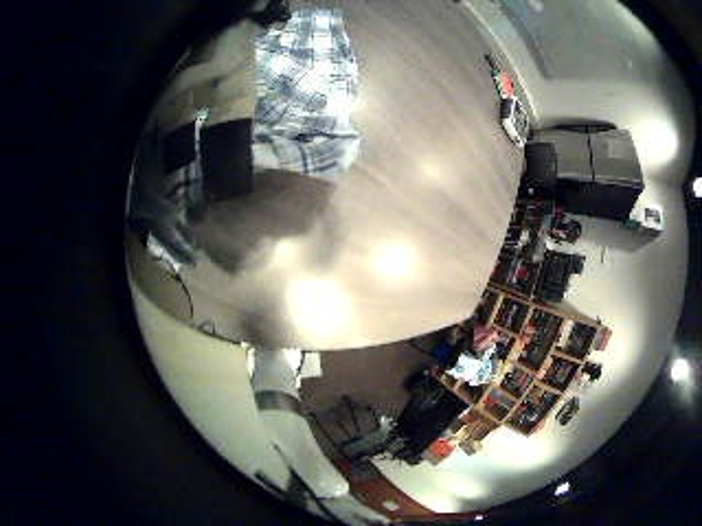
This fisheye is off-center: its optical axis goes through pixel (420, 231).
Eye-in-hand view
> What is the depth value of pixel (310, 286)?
205 mm
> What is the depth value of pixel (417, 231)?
318 mm
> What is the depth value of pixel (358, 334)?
265 mm
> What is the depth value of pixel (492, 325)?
1691 mm
